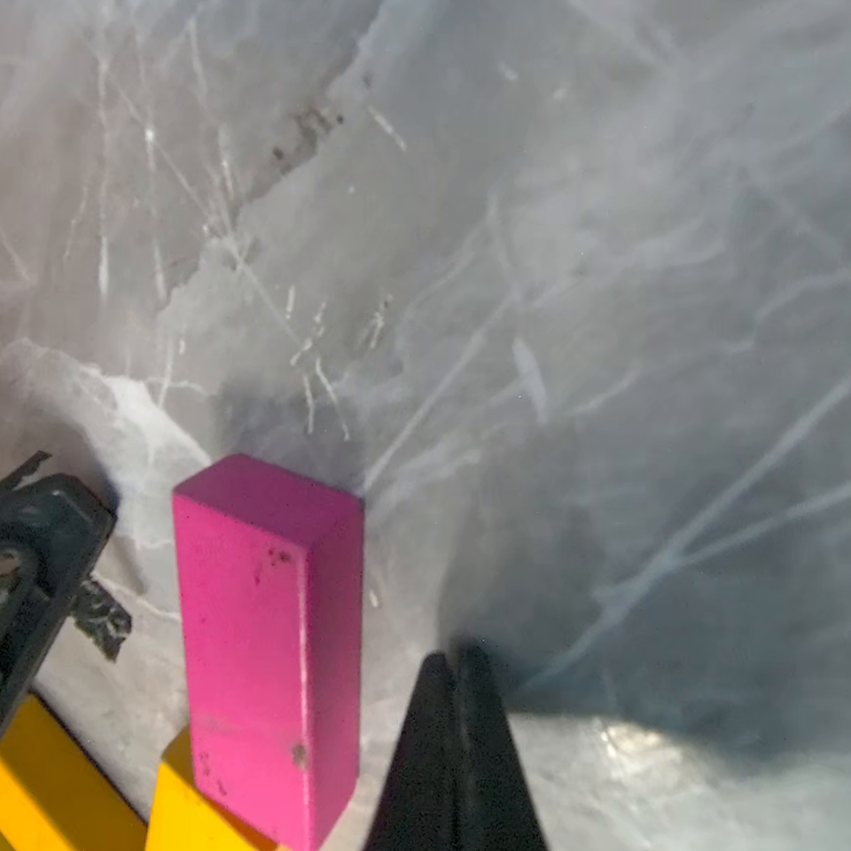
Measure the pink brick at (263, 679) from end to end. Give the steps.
Real size ≈ 6.4 cm
Opposite edges: (260, 831), (269, 463)
Apparent size = √((269 − 260)² + (831 − 463)²) = 368 px
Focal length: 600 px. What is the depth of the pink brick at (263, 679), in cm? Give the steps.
Distance = focal length × real size ÷ apparent size = 600 × 6.4 ÷ 368 = 10.4 cm
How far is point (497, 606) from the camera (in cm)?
9.1
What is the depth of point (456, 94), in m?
0.07
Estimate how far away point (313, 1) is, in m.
0.08
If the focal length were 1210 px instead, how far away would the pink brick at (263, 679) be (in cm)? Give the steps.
Distance = focal length × real size ÷ apparent size = 1210 × 6.4 ÷ 368 = 21.0 cm
